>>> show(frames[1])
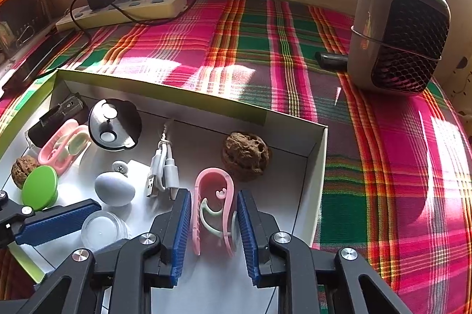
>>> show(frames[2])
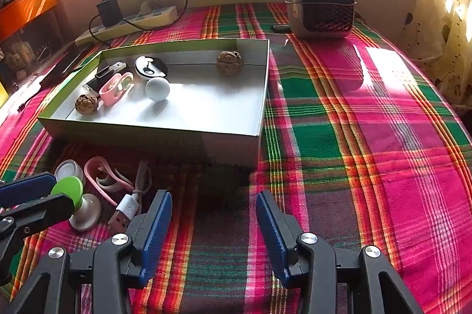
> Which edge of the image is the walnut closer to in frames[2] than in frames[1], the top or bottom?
Top
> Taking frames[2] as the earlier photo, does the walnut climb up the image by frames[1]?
No
